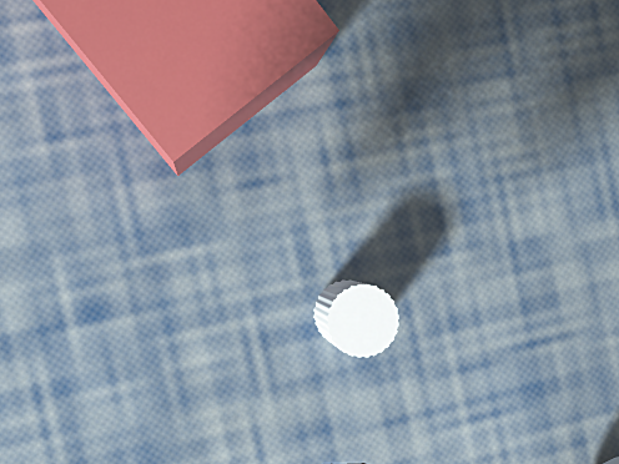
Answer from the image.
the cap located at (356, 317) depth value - 17.3 centimeters
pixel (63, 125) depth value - 18.2 centimeters
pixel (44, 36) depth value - 18.2 centimeters
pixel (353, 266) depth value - 19.4 centimeters
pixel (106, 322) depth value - 18.3 centimeters
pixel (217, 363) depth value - 18.7 centimeters
